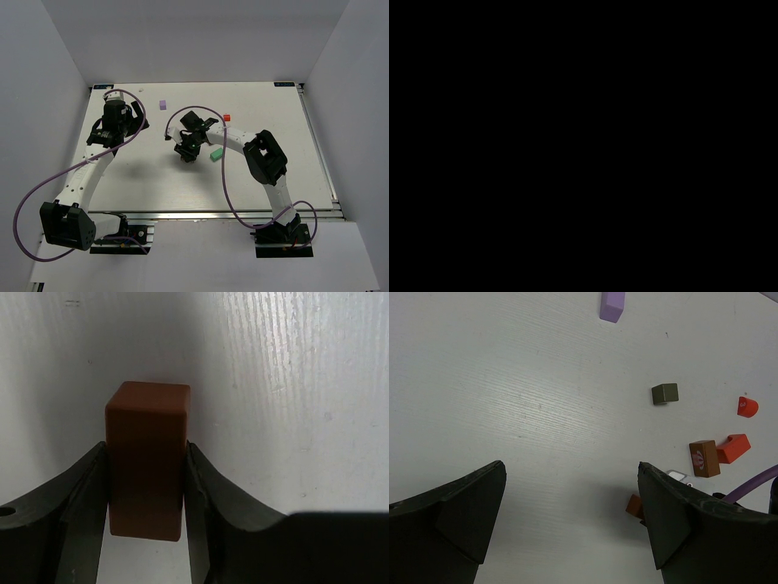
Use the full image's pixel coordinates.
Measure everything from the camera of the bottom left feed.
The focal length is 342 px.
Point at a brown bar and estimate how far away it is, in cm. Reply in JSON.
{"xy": [147, 466], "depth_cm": 12.9}
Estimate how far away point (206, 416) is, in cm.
15.5
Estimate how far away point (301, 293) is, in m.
0.134
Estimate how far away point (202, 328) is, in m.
0.142
